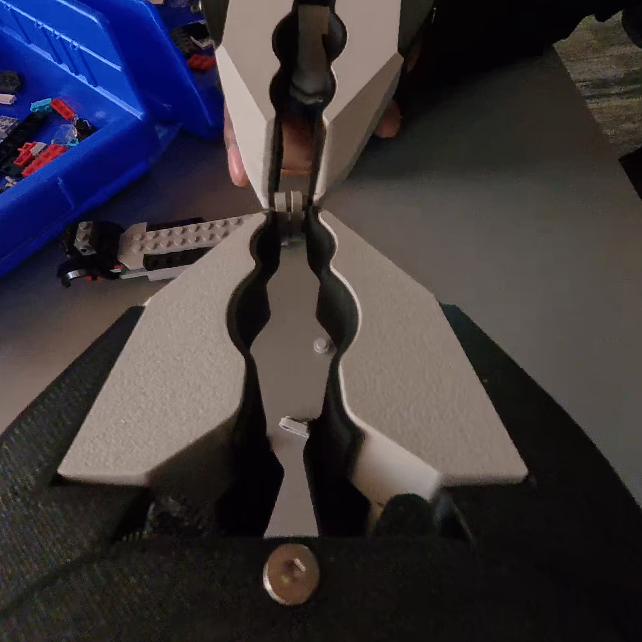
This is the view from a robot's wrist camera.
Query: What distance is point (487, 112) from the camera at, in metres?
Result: 0.305
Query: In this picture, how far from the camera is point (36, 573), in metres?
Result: 0.056
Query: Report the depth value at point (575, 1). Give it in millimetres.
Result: 303
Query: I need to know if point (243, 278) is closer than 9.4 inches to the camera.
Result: Yes.
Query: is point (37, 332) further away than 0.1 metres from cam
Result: Yes.
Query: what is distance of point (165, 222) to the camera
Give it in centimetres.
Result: 25.6
